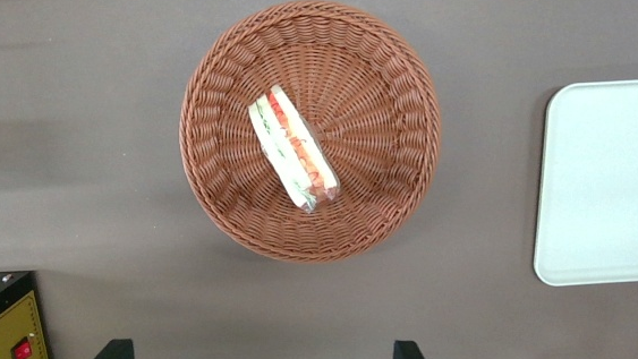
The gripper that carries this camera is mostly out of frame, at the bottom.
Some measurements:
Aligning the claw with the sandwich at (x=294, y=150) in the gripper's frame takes 1 cm right and 6 cm up.
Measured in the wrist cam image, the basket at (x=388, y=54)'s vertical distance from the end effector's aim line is 16 cm up.
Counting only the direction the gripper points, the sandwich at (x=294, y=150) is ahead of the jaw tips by 31 cm.
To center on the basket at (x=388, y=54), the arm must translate right.
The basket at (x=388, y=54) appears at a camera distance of 49 cm.
